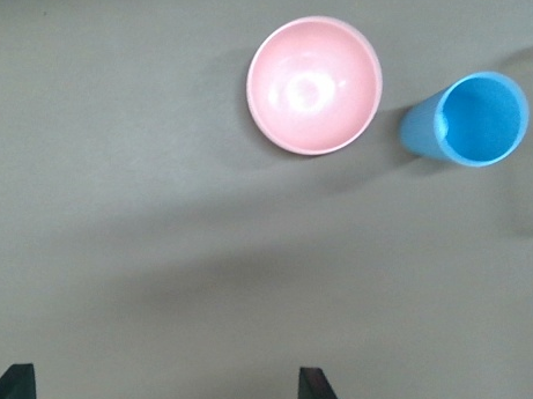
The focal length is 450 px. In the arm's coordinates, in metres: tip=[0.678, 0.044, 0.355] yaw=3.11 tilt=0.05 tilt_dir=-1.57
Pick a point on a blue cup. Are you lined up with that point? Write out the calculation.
Blue cup: at (473, 122)
Where the gripper would land: (189, 243)
Gap right in the image ≈ 0.298 m
Gap up in the image ≈ 0.129 m
Image right, in the arm's axes = (cos(yaw), sin(yaw)) = (cos(3.11), sin(3.11)) = (-1.000, 0.032)
Image up, in the arm's axes = (-sin(yaw), cos(yaw)) = (-0.032, -1.000)
Move = gap right * image right + gap up * image up = 0.298 * (-1.000, 0.032) + 0.129 * (-0.032, -1.000) = (-0.302, -0.119) m
Target = tip + move = (0.678, 0.044) + (-0.302, -0.119) = (0.376, -0.075) m
Length of the move = sqrt((-0.302)^2 + (-0.119)^2) = 0.325 m
Lined up (within 0.02 m)? 0.325 >= 0.02, so no
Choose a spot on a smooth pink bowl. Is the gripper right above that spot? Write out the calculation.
Smooth pink bowl: at (315, 81)
Where the gripper would land: (189, 243)
Gap right in the image ≈ 0.140 m
Gap up in the image ≈ 0.179 m
Image right, in the arm's axes = (cos(yaw), sin(yaw)) = (cos(3.11), sin(3.11)) = (-1.000, 0.032)
Image up, in the arm's axes = (-sin(yaw), cos(yaw)) = (-0.032, -1.000)
Move = gap right * image right + gap up * image up = 0.140 * (-1.000, 0.032) + 0.179 * (-0.032, -1.000) = (-0.146, -0.175) m
Target = tip + move = (0.678, 0.044) + (-0.146, -0.175) = (0.532, -0.131) m
Length of the move = sqrt((-0.146)^2 + (-0.175)^2) = 0.228 m
Lined up (within 0.02 m)? 0.228 >= 0.02, so no
